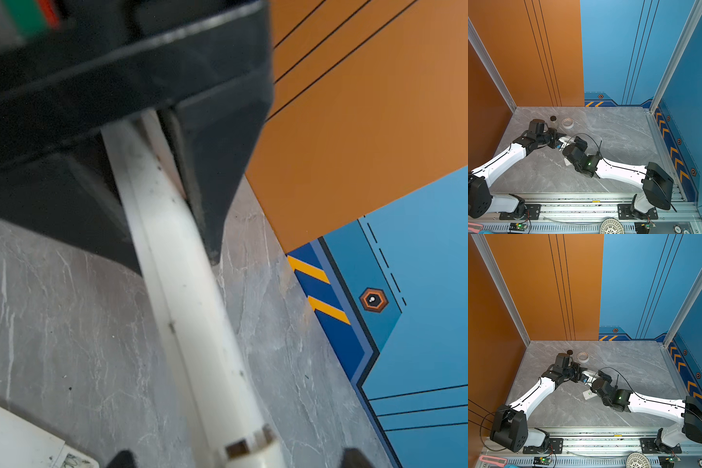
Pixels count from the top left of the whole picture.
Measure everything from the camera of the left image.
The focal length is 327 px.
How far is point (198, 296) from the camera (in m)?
0.07
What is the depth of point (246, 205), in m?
0.56
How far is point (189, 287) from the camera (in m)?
0.07
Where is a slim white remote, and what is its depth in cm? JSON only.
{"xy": [186, 299], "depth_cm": 7.5}
